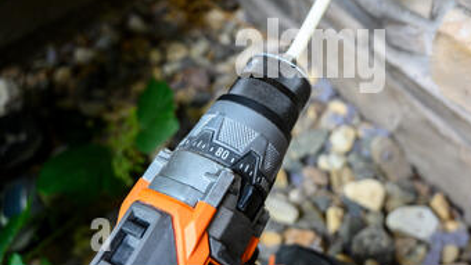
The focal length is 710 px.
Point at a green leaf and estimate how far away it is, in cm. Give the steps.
Position in the image: (79, 174)
Opposite edges: (38, 179), (111, 169)
Apparent size = sqrt((111 - 38)**2 + (179 - 169)**2) = 74 px
Actual size ~ 7.3 cm
Depth = focal length * actual size / apparent size = 710 * 7.3 / 74 = 70.0 cm
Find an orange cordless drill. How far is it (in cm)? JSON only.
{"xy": [214, 179], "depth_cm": 43.9}
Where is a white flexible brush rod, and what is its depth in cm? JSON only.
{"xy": [316, 13], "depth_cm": 51.7}
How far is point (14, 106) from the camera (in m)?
0.751
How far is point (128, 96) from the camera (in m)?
0.859
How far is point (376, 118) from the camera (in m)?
0.783
